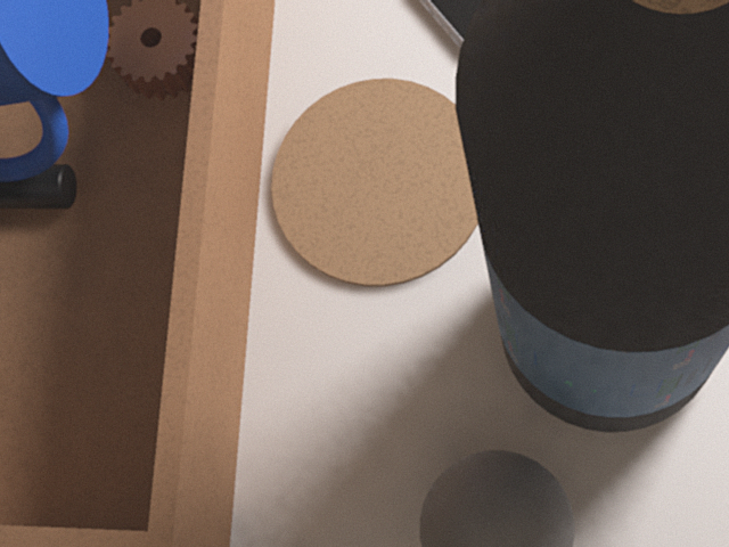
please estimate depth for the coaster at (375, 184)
51.5 cm.
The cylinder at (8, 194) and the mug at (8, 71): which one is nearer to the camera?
The mug, by the look of it.
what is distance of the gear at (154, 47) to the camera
It's about 52.7 cm away.
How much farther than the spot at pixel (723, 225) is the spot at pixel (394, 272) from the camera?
The gap is 25.8 cm.
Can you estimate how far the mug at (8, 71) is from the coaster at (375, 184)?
Around 15.5 cm.
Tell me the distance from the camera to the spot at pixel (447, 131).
51.6 cm.
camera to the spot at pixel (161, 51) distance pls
Maybe 52.6 cm.
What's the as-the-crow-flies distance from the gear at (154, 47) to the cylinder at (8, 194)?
Roughly 8.8 cm.
